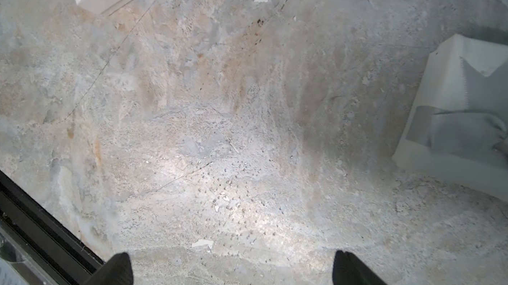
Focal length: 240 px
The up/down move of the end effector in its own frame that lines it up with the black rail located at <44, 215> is 12.1 centimeters down.
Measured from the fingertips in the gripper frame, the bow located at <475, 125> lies 12.7 centimeters right, 3.3 centimeters up and 5.1 centimeters forward.
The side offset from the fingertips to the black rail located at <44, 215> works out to 21.5 centimeters left.
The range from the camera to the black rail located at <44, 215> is 28.2 centimeters.
